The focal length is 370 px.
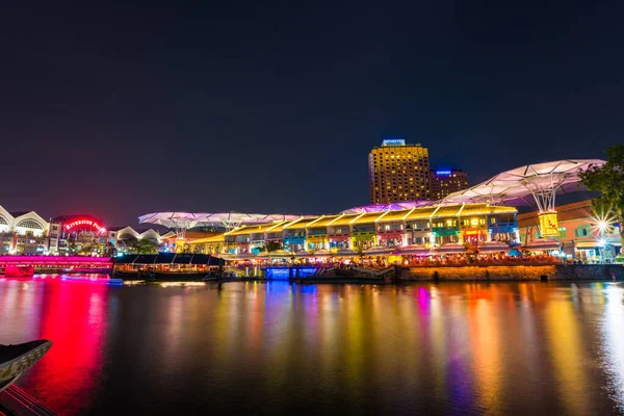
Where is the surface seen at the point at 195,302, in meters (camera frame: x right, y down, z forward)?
(-9.70, 7.81, 30.39)

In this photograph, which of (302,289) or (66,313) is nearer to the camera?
(66,313)

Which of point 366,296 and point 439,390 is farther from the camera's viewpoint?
point 366,296

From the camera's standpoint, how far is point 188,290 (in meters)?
45.4

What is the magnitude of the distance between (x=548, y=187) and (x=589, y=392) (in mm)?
64378

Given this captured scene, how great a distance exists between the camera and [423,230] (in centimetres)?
6931

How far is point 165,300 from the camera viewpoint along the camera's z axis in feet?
106

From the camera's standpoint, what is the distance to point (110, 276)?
2904 inches

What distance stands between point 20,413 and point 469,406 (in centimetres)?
886

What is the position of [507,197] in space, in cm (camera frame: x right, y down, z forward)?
(4197, -235, 7888)

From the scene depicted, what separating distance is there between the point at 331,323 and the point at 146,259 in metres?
62.8

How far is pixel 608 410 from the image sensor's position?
720 cm

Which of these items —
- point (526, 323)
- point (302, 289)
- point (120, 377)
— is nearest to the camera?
point (120, 377)

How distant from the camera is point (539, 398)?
7.84 meters

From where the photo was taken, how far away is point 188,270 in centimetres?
6775

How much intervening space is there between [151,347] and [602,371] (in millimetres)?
14099

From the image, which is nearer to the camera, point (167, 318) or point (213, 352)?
point (213, 352)

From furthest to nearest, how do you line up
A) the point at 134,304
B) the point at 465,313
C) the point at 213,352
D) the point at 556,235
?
the point at 556,235, the point at 134,304, the point at 465,313, the point at 213,352

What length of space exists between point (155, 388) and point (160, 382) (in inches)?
18.5

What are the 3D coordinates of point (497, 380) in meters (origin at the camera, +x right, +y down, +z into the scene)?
(4.61, 4.28, 9.10)

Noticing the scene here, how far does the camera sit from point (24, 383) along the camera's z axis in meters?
9.29

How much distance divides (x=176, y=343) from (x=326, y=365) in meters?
6.59

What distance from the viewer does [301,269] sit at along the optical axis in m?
68.6
